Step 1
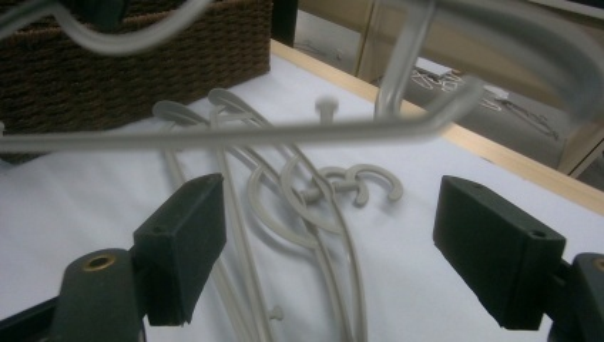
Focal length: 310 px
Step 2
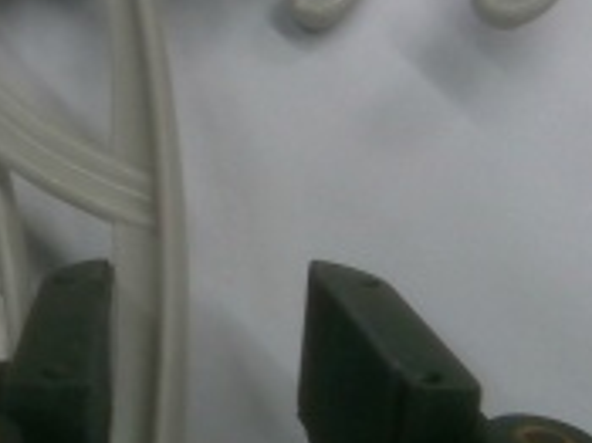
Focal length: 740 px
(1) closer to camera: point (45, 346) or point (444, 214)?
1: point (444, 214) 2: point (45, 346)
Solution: 2
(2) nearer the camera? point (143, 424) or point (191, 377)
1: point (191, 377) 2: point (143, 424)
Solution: 2
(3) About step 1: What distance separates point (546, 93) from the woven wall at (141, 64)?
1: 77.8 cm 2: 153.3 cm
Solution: 2
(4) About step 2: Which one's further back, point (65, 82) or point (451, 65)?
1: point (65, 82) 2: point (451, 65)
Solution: 2
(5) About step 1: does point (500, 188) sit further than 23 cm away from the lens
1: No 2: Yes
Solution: 2
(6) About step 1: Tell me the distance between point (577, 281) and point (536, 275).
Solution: 0.9 cm
